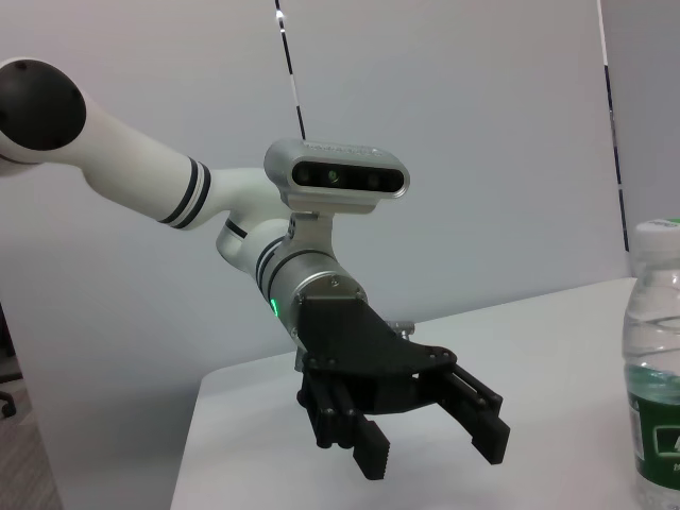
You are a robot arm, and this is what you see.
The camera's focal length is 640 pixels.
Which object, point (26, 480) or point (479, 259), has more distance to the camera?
point (26, 480)
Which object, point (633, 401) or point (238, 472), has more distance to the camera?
point (238, 472)
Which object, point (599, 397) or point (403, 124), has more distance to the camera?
point (403, 124)
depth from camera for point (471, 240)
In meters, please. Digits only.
0.874
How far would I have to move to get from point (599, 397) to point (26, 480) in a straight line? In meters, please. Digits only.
2.348
